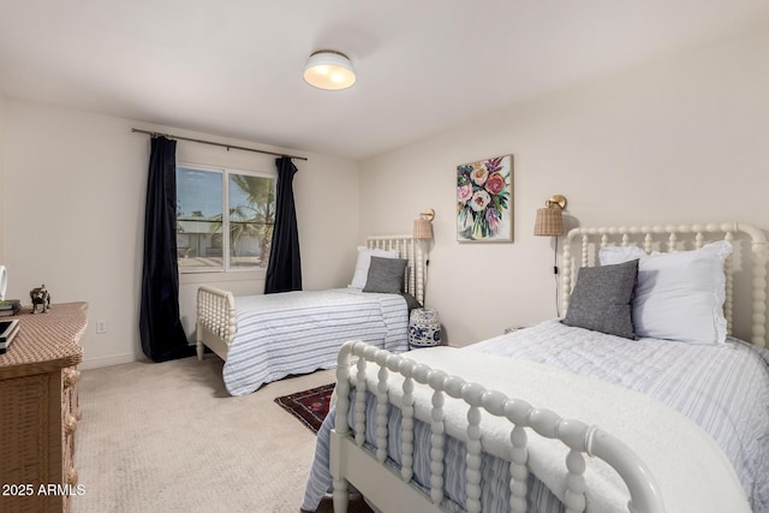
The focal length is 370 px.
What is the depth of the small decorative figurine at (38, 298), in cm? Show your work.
Opposite edges: (43, 283), (43, 313)
Real size ≈ 14.8 cm
Size in pixels = 313 - 283 = 30 px
Distance from the camera = focal length × real size / size in pixels = 370 × 14.8 / 30 = 182.5 cm
